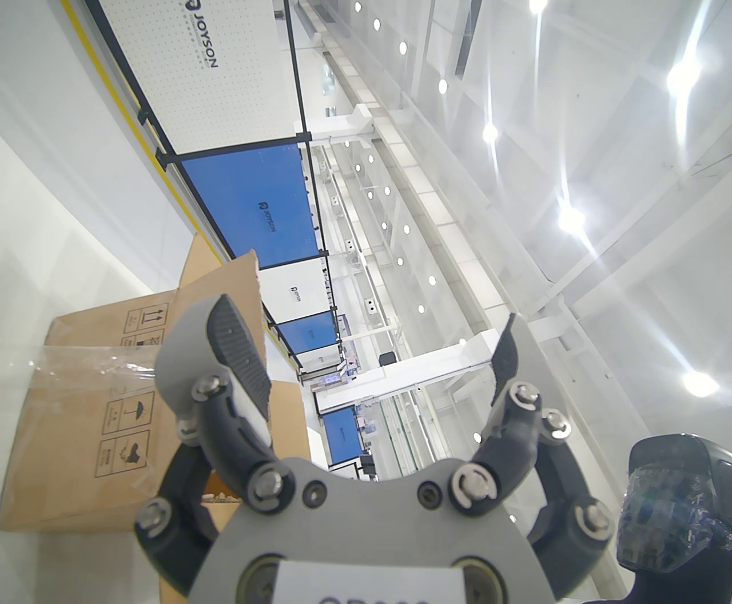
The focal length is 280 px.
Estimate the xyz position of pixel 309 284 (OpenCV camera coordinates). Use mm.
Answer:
(-893, -246, 3858)

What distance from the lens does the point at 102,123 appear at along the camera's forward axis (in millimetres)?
1380

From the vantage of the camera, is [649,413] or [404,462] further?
[404,462]

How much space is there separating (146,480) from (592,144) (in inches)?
232.87

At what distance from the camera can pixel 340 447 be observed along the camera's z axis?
6.697 m

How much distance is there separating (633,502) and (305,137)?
2.667 m

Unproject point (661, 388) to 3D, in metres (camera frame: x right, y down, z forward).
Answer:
(4.405, 1.335, 3.843)

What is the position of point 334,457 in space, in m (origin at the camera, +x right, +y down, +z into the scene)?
(-0.960, 3.825, 6.626)

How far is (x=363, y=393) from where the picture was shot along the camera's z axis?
6.472 m

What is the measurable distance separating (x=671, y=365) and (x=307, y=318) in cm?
555.7

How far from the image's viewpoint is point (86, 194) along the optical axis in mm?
1197

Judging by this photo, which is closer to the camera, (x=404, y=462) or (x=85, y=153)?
(x=85, y=153)

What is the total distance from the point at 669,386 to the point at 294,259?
18.665ft

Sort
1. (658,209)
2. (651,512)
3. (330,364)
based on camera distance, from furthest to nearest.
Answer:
(330,364) > (658,209) > (651,512)

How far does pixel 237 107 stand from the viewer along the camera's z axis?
1.904 metres

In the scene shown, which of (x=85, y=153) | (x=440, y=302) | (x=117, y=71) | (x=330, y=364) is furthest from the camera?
(x=440, y=302)

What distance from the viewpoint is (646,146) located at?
131.90 inches

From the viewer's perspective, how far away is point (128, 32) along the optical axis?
1.393 metres

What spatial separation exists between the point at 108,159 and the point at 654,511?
2.392 metres

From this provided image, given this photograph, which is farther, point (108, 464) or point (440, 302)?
point (440, 302)

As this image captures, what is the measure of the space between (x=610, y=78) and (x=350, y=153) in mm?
7314

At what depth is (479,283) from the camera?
6.914 meters

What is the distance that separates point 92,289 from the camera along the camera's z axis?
393mm
